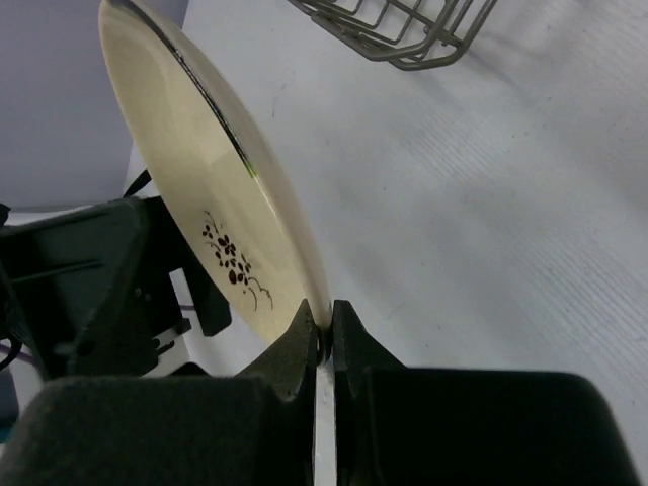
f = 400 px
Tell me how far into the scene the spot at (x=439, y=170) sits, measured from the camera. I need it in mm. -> 318 mm
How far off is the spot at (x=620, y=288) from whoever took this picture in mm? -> 240 mm
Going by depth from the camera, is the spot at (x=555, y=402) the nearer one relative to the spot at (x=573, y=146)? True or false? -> true
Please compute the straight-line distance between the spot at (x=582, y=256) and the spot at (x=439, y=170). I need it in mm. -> 119 mm
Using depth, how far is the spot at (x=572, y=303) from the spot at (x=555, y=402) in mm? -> 269 mm
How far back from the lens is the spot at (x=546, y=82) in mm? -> 255 mm
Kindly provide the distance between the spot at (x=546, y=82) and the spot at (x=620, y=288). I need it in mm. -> 137 mm
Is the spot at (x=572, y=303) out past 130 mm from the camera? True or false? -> true
